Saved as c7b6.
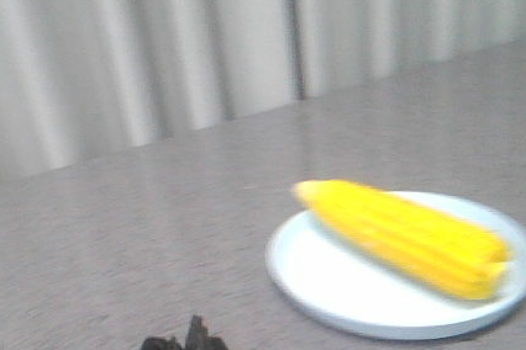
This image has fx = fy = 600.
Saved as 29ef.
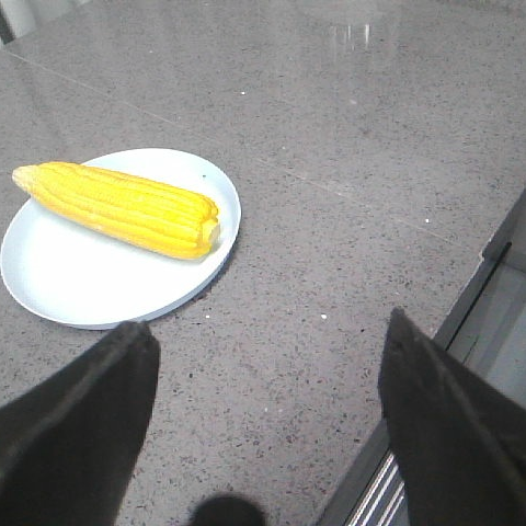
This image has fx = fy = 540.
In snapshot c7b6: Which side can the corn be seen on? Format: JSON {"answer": "right"}
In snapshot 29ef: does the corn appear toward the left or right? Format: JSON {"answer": "left"}
